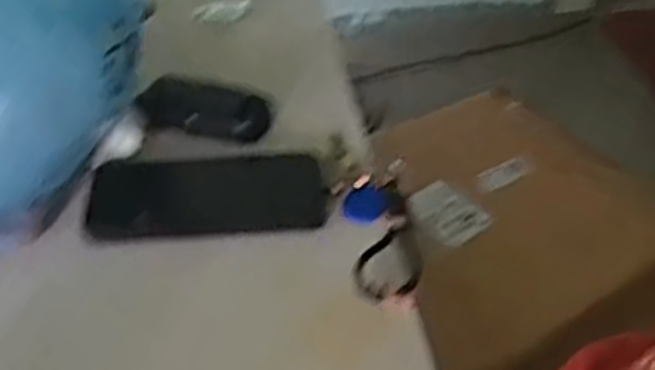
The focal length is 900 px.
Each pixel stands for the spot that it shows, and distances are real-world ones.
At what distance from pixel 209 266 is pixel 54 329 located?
0.102m

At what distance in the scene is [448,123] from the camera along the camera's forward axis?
1.201m

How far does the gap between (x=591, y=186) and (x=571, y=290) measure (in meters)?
0.185

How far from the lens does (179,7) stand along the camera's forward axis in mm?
827

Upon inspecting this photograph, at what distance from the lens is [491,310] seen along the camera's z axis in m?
1.336

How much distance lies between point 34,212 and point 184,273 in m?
0.109

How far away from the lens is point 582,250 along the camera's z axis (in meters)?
1.232

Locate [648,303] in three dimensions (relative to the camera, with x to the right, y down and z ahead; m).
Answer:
(0.429, 0.158, 1.212)

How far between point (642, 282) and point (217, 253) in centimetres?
78.1

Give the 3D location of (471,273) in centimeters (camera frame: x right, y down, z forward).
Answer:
(21.1, 12.8, 132.2)

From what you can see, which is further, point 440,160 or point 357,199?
point 440,160

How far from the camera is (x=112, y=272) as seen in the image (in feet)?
1.904

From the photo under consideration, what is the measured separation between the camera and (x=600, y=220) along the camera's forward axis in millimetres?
1189

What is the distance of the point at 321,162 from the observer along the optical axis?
66.6cm

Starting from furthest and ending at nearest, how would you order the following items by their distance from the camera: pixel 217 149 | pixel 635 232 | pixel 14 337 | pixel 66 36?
1. pixel 635 232
2. pixel 217 149
3. pixel 66 36
4. pixel 14 337

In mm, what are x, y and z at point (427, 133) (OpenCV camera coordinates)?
(136, -70, 1222)

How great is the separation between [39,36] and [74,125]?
69 mm

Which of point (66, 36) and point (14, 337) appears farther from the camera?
point (66, 36)

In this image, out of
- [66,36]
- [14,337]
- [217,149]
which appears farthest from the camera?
[217,149]

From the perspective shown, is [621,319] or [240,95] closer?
[240,95]

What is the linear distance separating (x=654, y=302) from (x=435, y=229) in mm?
319

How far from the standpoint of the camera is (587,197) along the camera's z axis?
1.177 metres

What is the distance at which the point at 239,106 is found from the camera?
27.38 inches
